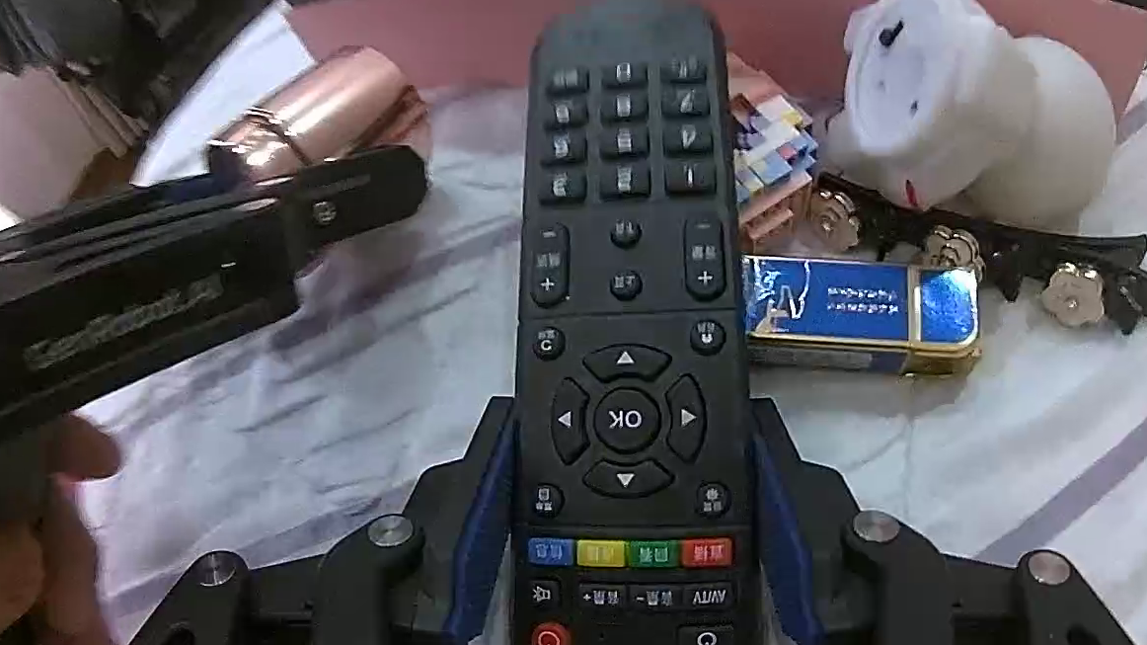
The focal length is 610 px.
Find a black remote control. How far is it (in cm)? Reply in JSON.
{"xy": [630, 339], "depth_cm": 10.9}
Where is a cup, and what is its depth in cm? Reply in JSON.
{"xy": [324, 107], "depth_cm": 13.8}
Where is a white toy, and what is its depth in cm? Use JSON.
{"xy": [975, 112], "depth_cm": 9.7}
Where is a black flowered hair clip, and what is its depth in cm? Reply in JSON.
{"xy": [1015, 260], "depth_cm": 11.6}
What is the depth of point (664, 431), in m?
0.102
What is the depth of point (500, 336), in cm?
14.4
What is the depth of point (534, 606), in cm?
9.4
